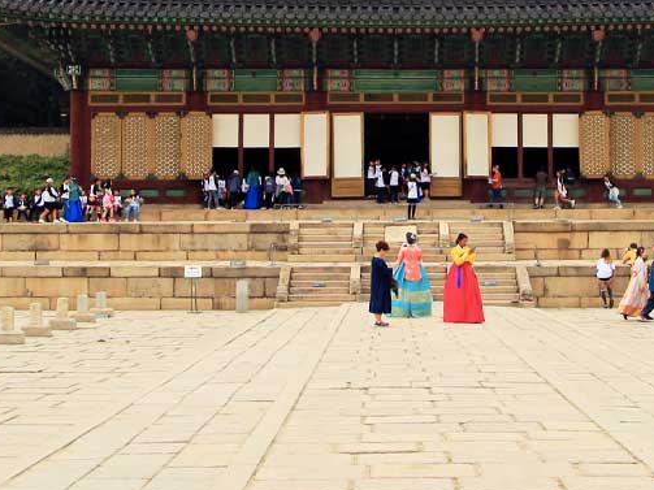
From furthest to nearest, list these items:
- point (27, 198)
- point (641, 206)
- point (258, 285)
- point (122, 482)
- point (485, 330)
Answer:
point (27, 198)
point (641, 206)
point (258, 285)
point (485, 330)
point (122, 482)

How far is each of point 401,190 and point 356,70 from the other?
10.5ft

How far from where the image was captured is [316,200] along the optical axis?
29.5 m

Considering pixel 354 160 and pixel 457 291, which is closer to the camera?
pixel 457 291

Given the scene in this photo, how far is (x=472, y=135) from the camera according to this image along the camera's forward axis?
2949 cm

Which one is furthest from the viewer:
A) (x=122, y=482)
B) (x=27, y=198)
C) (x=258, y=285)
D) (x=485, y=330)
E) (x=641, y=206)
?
(x=27, y=198)

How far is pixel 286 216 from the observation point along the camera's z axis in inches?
1028

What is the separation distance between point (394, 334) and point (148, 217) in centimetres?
1337

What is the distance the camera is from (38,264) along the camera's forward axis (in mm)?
21545

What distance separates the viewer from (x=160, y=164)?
2963 cm

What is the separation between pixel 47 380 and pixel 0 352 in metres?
2.94

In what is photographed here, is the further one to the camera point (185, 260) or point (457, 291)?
point (185, 260)

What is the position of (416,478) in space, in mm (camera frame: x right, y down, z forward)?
(512, 1314, 6776)

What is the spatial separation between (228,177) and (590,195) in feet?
29.5

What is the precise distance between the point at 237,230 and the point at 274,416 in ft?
48.7

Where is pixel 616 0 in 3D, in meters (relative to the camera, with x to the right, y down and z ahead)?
(7.05, -5.95, 28.20)

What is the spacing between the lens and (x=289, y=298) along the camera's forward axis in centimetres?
2058

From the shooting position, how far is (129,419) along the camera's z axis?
9.02 meters

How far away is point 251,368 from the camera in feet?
39.8

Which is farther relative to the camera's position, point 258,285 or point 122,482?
point 258,285

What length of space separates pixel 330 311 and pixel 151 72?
12411mm

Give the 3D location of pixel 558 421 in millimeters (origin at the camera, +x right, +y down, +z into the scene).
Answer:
(1681, 1278, 8603)

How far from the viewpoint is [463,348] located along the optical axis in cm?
1364
